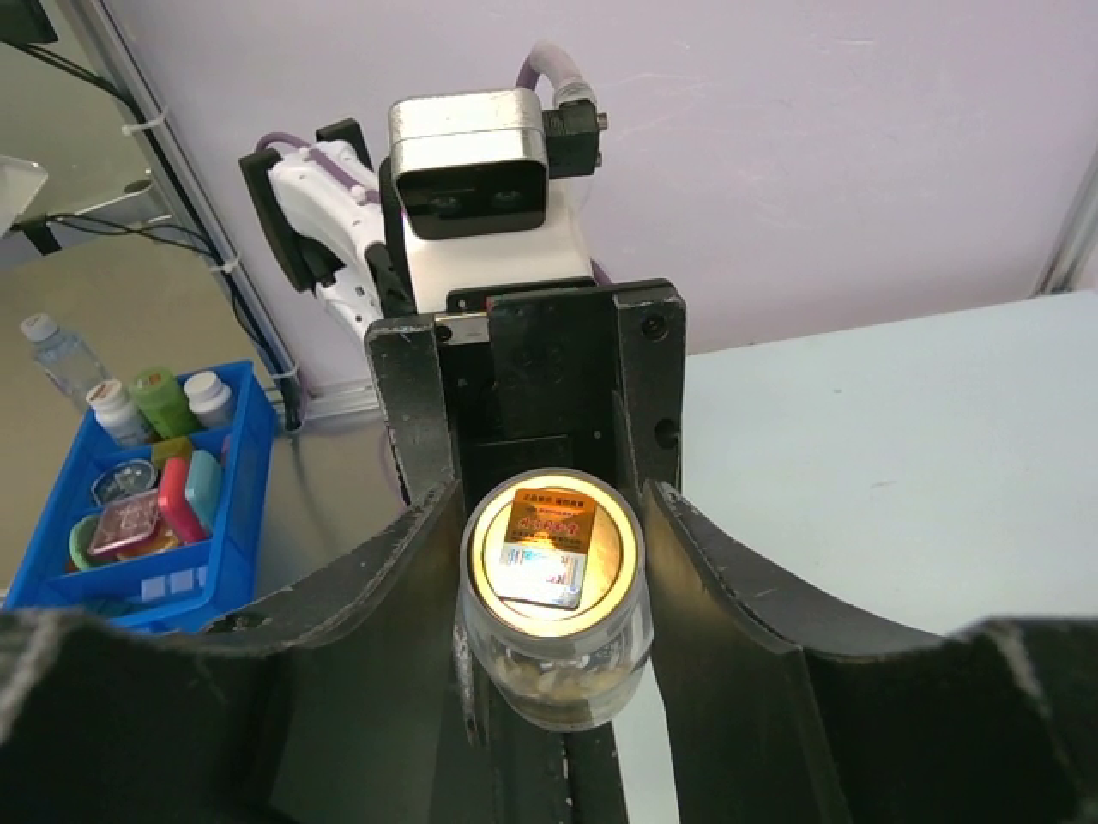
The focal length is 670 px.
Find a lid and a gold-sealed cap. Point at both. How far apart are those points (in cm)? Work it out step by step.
Lid: pixel (40, 327), depth ~ 77.3 cm
Gold-sealed cap: pixel (555, 550), depth ~ 14.5 cm
Difference across the image ~ 61.6 cm
Depth difference = 77.3 - 14.5 = 62.8 cm
Straight-line distance = sqrt(difference across the image**2 + depth difference**2) = sqrt(61.6**2 + 62.8**2) = 88.0 cm
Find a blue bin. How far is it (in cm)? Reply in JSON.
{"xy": [180, 587], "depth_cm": 65.5}
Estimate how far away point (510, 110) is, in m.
0.18
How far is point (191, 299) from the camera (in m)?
0.85
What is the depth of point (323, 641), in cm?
6.4
